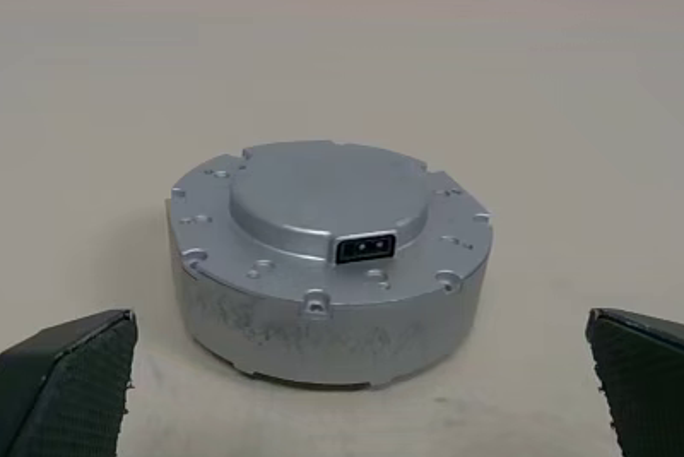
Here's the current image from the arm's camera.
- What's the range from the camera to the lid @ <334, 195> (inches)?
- I'd estimate 7.4 inches.
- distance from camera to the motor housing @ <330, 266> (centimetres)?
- 17.6 centimetres, roughly.
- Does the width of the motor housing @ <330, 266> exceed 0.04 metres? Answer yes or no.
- yes
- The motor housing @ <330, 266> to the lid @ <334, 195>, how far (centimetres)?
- It comes to 2.4 centimetres.
